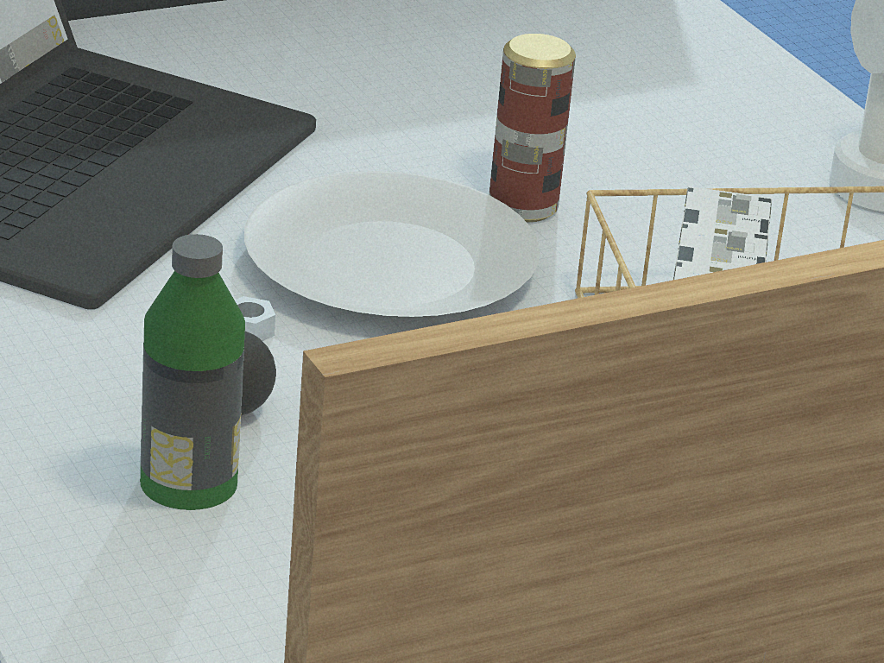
Input: Find the depth of pixel (594, 291).
Output: 1.95 m
Input: Ranking the plate at (391, 243) and the bottle at (192, 382) by distance from the camera, which comes out farther?
Output: the plate
Input: Estimate the distance from the camera to pixel (498, 58).
Output: 2.28 m
Input: What's the depth of the can at (532, 124) in this frame?
Output: 1.99 m
Input: By what amount is pixel (421, 277) deeper than pixel (168, 649)?
Output: 0.38 m
Input: The laptop at (113, 157) is less than 1 m from camera, true? Write 1 for yes and 0 for no.
Output: 0
